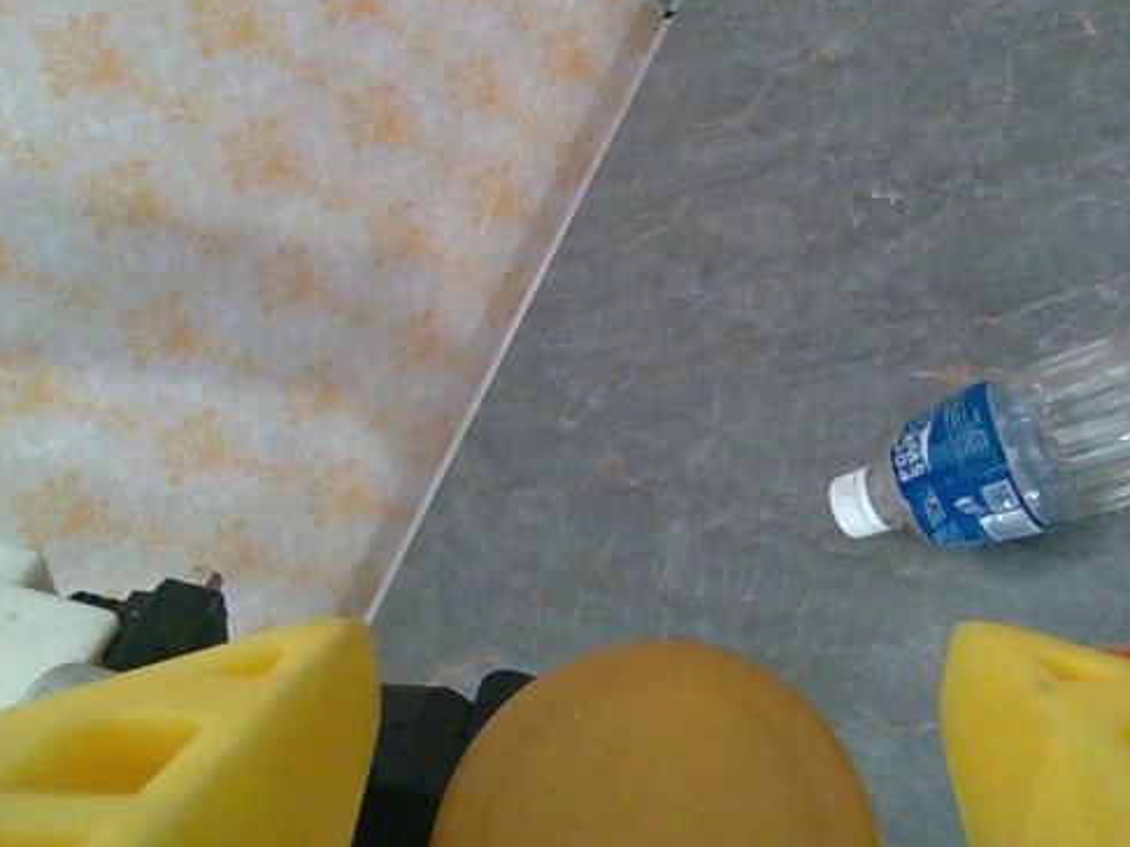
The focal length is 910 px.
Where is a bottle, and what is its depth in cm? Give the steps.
Location: (1096, 431)
Edge pixels: (997, 380), (1045, 528)
Span in the image = sqrt((1045 - 997)^2 + (528 - 380)^2) = 156 px
Actual span ≈ 6.3 cm
Distance = focal length * actual span / span in the image = 910 * 6.3 / 156 = 36.8 cm
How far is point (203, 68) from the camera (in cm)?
63.3
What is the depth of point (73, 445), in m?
0.629
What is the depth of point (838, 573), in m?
0.460
